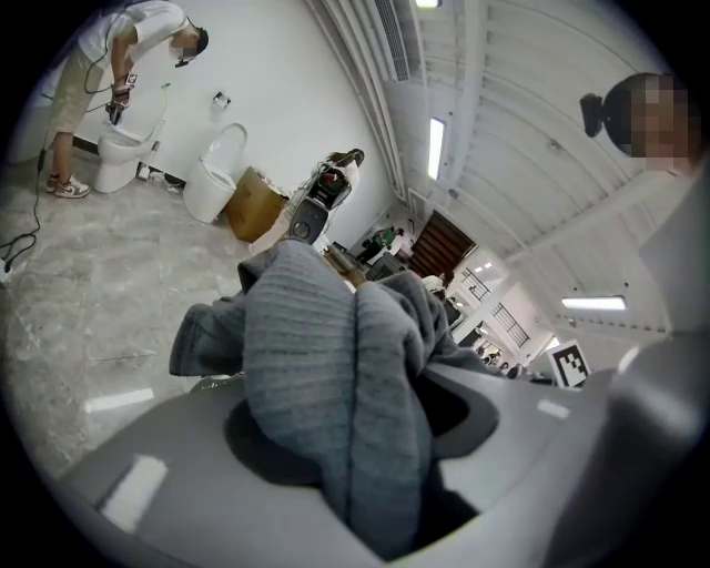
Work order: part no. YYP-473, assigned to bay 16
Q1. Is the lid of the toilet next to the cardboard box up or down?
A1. Up

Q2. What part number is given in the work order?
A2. YYP-473

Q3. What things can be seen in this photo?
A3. There is a grey cloth, two white toilets, a brown cardboard box, several people, ceiling lights and a black-and-white marker.

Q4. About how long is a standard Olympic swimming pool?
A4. 50 metres

Q5. I need to know: is the ceiling lights located at x=434, y=145 over 1 m from the camera? Reply YES or NO.
A5. YES

Q6. Roughly how far is the ceiling lights located at x=434, y=145 from the spot at pixel x=395, y=143 in the actual scene (m)?
A6. 0.93

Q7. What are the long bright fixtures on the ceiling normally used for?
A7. They are used to light up the room.

